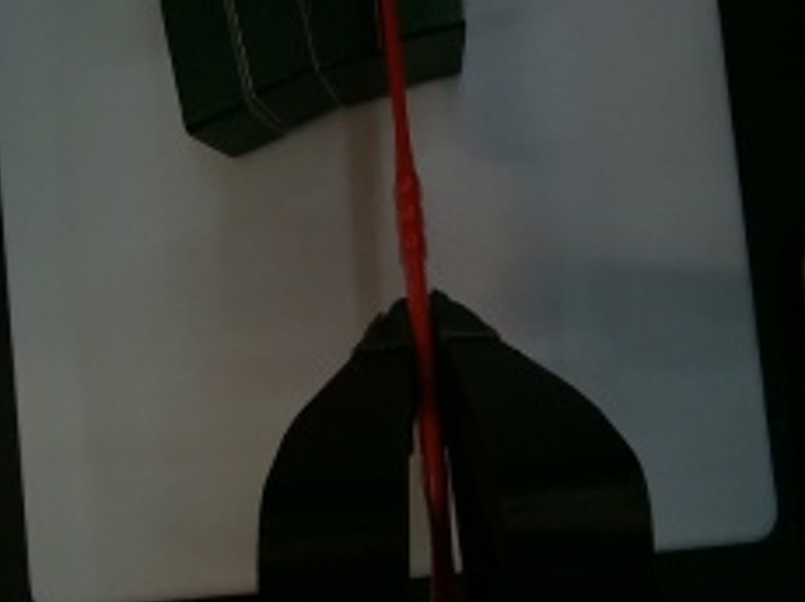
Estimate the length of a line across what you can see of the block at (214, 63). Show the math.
Actual size ≈ 1.9 cm
Edges: (175, 78), (237, 55)
Size in the image = √((237 - 175)² + (78 - 55)²) = 66 px
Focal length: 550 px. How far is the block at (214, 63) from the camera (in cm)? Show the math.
Distance from the camera = focal length × actual size / size in the image = 550 × 1.9 / 66 = 15.8 cm
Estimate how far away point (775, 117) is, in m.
0.172
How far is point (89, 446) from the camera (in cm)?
20.4
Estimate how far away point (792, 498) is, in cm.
17.2
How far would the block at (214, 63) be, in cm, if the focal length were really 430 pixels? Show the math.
Distance from the camera = focal length × actual size / size in the image = 430 × 1.9 / 66 = 12.4 cm
